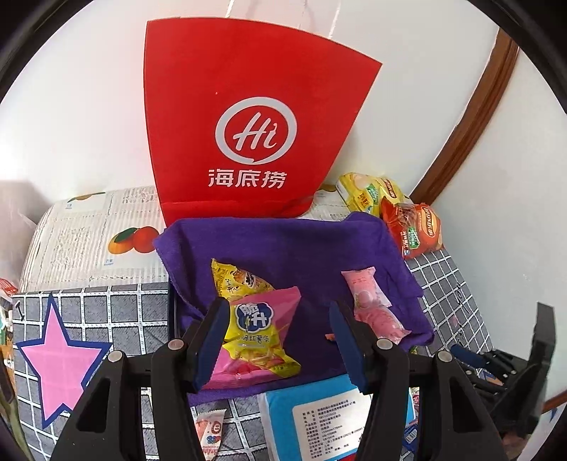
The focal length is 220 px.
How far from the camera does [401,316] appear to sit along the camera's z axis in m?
0.276

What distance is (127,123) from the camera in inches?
8.75

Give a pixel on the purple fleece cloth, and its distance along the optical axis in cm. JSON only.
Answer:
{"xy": [284, 248], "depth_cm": 30.3}

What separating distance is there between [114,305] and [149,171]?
0.228m

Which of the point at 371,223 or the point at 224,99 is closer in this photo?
the point at 224,99

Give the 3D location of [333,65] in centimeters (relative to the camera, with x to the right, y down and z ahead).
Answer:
(5.0, -17.0, 14.7)

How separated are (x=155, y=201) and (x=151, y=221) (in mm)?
46

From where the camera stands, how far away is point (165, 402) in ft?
0.142

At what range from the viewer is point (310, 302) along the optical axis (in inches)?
10.59

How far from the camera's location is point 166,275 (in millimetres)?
245

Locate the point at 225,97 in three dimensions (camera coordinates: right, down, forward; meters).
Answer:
(-0.049, -0.133, 0.157)

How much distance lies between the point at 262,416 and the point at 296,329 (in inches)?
4.35

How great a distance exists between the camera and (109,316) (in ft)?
0.610

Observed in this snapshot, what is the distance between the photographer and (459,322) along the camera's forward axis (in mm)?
307

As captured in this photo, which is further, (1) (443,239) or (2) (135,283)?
(1) (443,239)

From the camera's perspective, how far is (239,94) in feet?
0.520

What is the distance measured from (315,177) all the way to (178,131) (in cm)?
18.3

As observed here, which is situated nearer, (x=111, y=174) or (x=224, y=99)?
(x=224, y=99)
